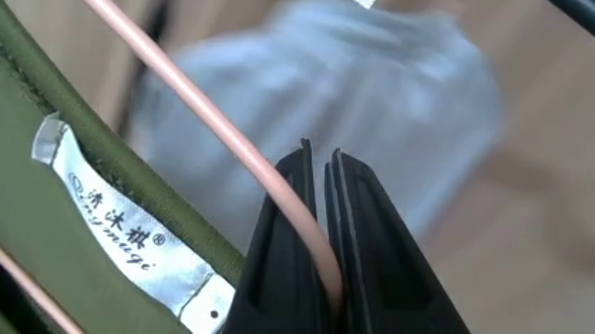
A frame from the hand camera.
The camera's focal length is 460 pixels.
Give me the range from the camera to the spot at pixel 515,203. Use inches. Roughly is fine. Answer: 26 inches
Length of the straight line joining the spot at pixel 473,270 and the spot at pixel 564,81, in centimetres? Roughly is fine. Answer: 33 centimetres
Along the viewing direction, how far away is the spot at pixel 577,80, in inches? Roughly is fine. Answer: 21 inches
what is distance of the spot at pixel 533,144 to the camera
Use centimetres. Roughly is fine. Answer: 60 centimetres
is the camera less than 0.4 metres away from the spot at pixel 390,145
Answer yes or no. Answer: no
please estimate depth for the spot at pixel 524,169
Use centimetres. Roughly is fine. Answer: 62 centimetres
